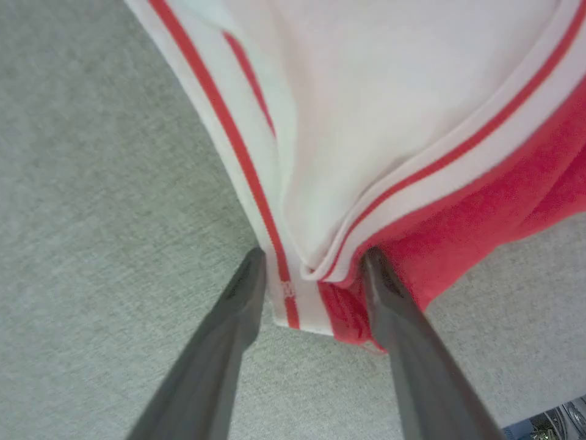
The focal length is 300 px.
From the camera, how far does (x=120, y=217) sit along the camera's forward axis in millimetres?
112

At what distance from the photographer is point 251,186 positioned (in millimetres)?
104

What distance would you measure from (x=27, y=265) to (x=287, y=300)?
102 millimetres

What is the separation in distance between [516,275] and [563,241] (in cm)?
2.2

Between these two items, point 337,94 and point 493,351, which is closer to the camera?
point 337,94

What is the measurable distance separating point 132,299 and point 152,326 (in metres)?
0.01

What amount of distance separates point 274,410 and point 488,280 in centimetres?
11.7

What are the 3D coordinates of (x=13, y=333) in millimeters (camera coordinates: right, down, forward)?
(-122, 49, 138)

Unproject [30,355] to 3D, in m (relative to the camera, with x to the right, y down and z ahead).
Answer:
(-0.118, 0.061, 0.142)

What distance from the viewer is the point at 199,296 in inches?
4.82

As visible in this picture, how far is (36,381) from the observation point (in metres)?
0.15

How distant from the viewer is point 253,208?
106 mm

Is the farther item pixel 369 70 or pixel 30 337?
pixel 30 337

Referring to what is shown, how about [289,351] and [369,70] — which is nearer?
[369,70]

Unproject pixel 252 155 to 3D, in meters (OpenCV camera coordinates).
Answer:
(-0.013, -0.021, 0.100)

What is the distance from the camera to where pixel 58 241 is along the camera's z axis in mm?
117

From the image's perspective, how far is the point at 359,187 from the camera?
101 mm

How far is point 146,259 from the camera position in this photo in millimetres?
118

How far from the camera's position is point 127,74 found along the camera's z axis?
92 mm

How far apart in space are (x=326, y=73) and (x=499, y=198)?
0.222 feet
